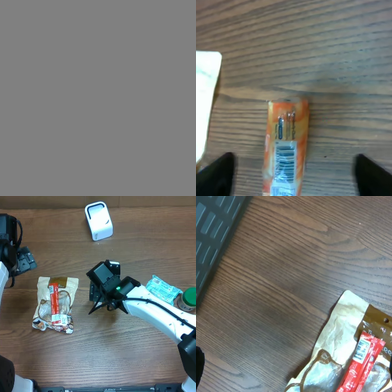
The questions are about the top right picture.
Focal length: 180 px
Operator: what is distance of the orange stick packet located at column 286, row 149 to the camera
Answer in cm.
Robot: Somewhere near 11.9cm.
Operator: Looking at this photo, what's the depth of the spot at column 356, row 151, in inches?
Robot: Its depth is about 6.3in.
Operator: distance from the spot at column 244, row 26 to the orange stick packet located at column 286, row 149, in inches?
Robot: My estimate is 5.3in.
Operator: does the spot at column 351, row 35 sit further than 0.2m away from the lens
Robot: nope
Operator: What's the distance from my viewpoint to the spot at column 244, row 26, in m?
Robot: Somewhere near 0.182m.
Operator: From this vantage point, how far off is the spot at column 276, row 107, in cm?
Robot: Approximately 12.0cm.
